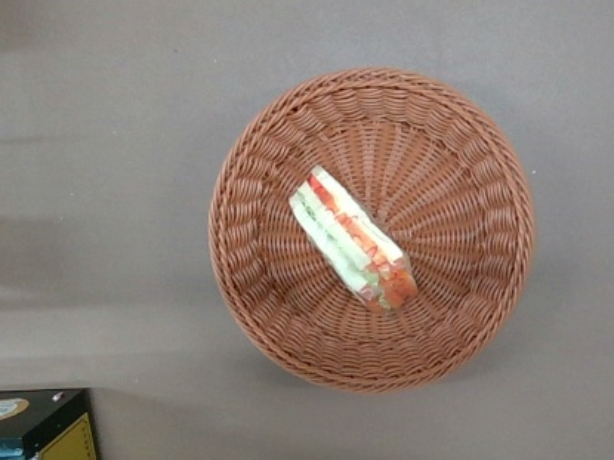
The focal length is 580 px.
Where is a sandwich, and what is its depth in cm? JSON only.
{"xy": [349, 235], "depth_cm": 46.7}
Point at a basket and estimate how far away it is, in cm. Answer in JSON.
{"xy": [466, 289], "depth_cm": 56.0}
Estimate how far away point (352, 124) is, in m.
0.534
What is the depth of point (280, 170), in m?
0.543
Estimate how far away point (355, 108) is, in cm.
51.9
